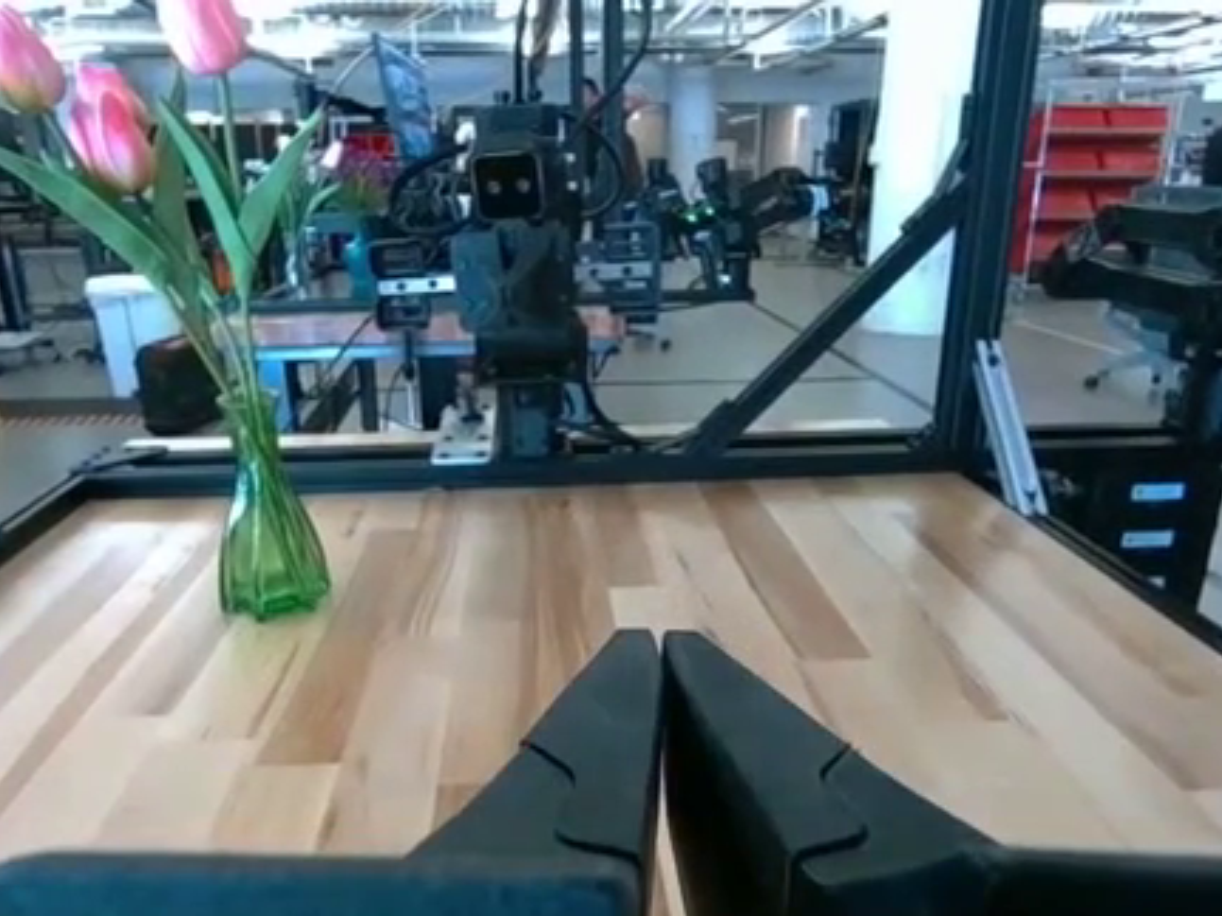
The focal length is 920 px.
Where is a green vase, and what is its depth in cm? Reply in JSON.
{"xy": [276, 568], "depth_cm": 54.0}
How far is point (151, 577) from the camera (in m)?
0.599
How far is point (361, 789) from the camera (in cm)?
38.7
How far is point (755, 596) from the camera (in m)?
0.554
